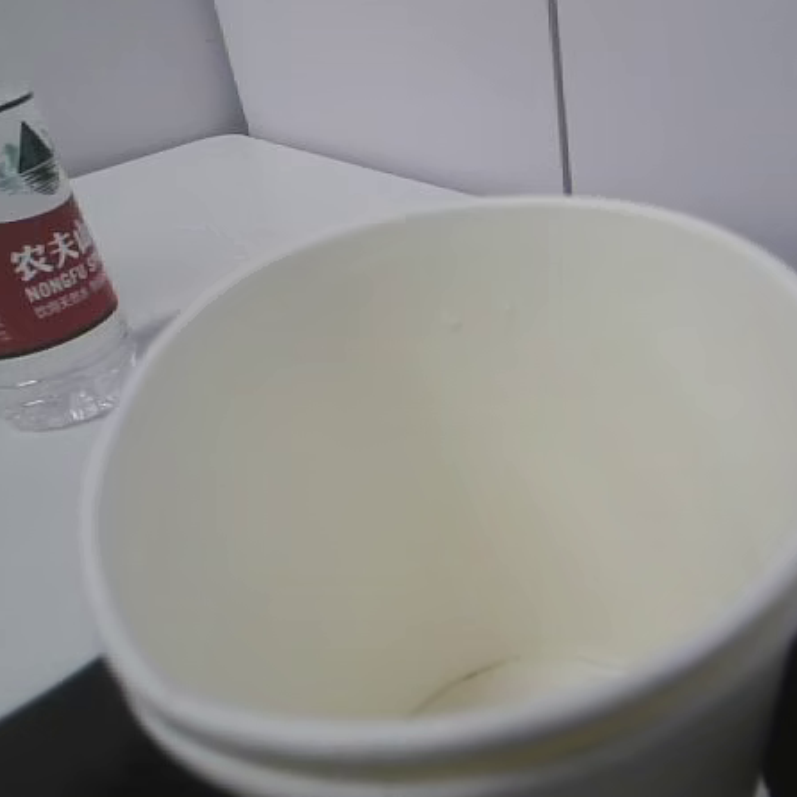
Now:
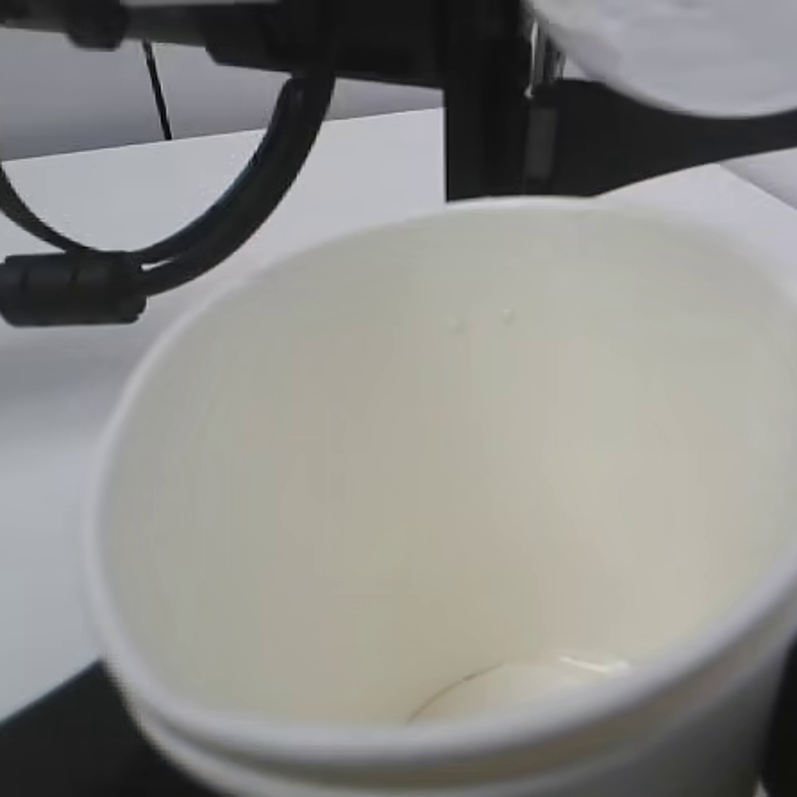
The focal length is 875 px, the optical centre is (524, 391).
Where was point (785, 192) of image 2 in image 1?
[387, 166]
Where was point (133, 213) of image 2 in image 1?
out of view
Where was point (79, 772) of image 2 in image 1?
on the gripper
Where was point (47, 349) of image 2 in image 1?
out of view
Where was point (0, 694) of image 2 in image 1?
out of view
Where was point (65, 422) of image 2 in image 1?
out of view
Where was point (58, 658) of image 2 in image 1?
out of view
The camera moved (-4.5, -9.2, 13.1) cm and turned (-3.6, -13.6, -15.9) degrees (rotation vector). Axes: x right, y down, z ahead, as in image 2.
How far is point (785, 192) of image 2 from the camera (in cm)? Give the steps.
Same point in image 1: (387, 166)
Lens distortion: small
With the camera's turn undone = (387, 166) rotated by (3.6, 13.6, 15.9) degrees = (669, 106)
Disparity in x = 669 − 785 = -116 px
Pixels from centre = 669 − 524 = 145 px
Depth = (focal length × move right − pixels from centre × move ahead) / disparity = (875 × (-4.5) − 145 × 13.1) / (-116) = (-3937.5 − 1899.5) / (-116) = -5837 / (-116) = 50.3 cm
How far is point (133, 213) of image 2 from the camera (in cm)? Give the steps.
Same point in image 1: out of view, so can't triangulate
Depth ≈ 51.9 cm
